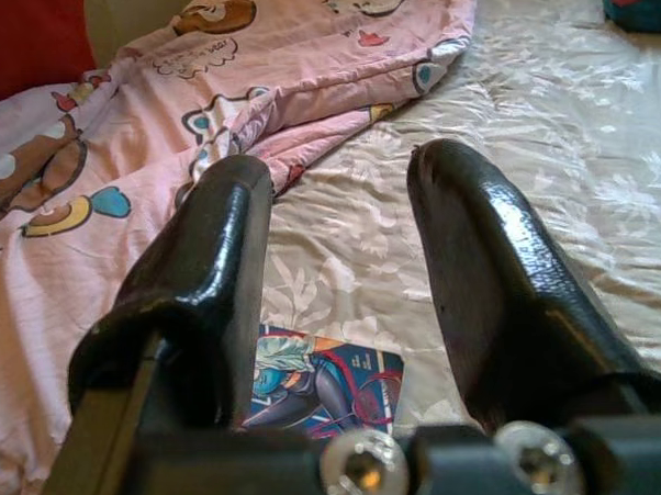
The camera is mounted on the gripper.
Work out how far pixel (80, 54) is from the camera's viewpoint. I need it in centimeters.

Somewhere near 73.9 cm.

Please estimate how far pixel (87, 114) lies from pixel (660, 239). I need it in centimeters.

~80.0 cm

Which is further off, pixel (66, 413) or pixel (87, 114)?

Looks like pixel (87, 114).

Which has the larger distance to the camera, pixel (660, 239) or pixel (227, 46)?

It's pixel (227, 46).

